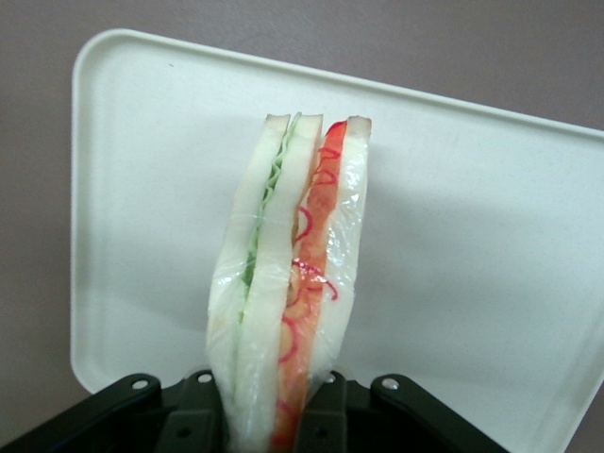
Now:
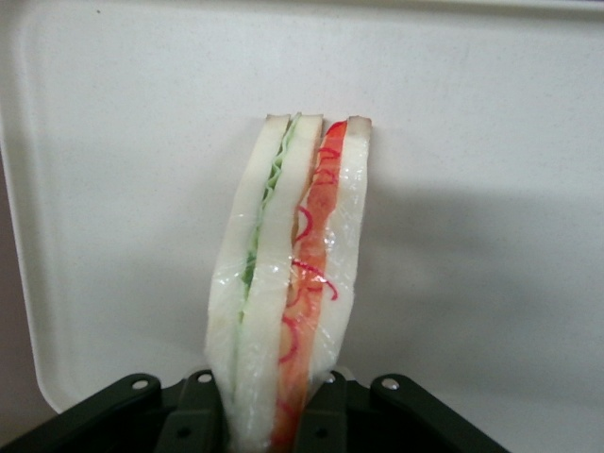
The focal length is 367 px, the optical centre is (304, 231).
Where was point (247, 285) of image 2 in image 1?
moved
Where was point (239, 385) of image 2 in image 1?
moved
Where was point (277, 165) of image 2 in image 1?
moved
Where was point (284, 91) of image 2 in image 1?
hidden
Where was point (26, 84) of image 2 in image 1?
[99, 113]
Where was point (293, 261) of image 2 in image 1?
moved
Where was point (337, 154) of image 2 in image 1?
moved
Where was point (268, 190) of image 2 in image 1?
moved
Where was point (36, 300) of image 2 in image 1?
[80, 288]
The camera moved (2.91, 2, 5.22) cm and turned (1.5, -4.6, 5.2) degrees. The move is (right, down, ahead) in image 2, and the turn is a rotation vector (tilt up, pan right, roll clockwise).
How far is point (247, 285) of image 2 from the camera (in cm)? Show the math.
Match in image 1: it moved, so can't triangulate
Estimated depth ~ 11.3 cm
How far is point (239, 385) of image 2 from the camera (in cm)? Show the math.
Match in image 1: it moved, so can't triangulate
Estimated depth ~ 10.2 cm
